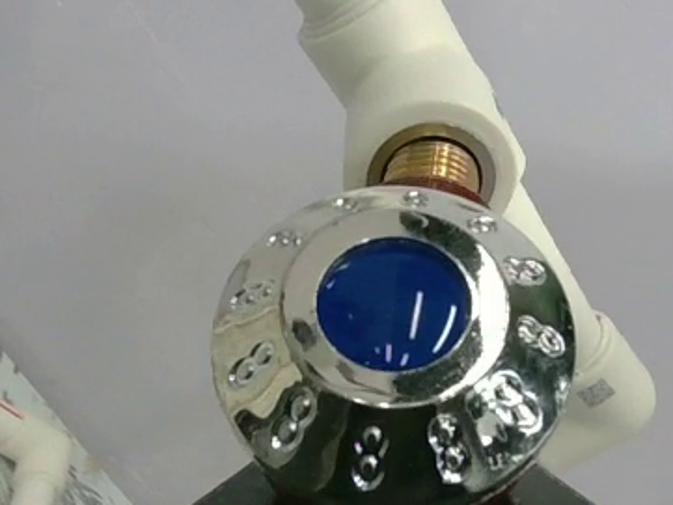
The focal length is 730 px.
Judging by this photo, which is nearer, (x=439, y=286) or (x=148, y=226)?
(x=439, y=286)

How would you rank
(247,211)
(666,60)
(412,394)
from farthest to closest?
1. (247,211)
2. (666,60)
3. (412,394)

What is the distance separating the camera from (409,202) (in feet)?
0.30

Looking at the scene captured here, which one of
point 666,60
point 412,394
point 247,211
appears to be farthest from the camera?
point 247,211

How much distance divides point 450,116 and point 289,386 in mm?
98

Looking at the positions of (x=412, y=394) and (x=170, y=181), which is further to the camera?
(x=170, y=181)

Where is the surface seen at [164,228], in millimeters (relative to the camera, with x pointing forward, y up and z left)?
(539, 16, 121)

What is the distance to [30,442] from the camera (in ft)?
1.73

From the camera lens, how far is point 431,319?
0.260 feet

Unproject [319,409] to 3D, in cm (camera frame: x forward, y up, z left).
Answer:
(7.6, -1.6, 0.2)

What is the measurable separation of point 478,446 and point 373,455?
0.036 feet

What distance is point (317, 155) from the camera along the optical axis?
0.51 m

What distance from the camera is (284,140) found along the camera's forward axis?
1.683ft

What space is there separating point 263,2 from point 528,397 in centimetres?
45.6

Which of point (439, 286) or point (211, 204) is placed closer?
point (439, 286)

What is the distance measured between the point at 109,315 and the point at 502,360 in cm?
51.9

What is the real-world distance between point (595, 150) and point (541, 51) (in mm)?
74

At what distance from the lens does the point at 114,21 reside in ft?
1.67

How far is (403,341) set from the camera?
0.08 m

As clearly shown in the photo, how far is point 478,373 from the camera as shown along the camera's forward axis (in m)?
0.08

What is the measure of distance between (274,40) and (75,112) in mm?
148

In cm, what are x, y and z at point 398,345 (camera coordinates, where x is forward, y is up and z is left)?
(7.8, -1.0, -0.7)

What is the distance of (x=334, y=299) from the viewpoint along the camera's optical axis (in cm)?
8.2
